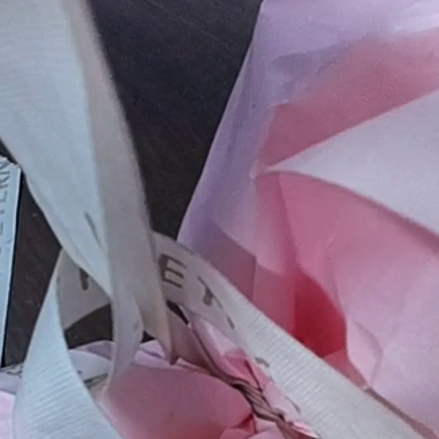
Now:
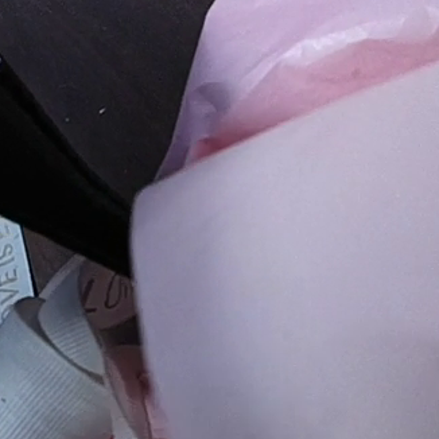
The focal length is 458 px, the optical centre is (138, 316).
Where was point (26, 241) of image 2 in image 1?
[16, 239]
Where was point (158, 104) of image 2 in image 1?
[157, 108]
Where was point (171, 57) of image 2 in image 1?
[169, 64]
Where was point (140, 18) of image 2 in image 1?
[136, 26]
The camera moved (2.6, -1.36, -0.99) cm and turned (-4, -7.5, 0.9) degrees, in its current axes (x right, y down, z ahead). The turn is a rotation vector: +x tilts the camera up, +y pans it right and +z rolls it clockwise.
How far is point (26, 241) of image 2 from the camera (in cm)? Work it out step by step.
In image 1: (16, 239)
Lens distortion: small
Corrected for the turn = (16, 239) rotated by (4, 7.5, -0.9) degrees = (76, 210)
Shift in x = 76 - 26 = 50 px
Pixels from centre = 76 - 138 = -62 px
Depth = (focal length × move right - pixels from centre × move ahead) / shift = (458 × 2.6 - (-62) × (-0.99)) / 50 = (1190.8 - 61.38) / 50 = 1129.42 / 50 = 22.6 cm
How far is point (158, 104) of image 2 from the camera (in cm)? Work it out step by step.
In image 1: (157, 108)
Lens distortion: too large to triangulate
Depth ≈ 21.8 cm
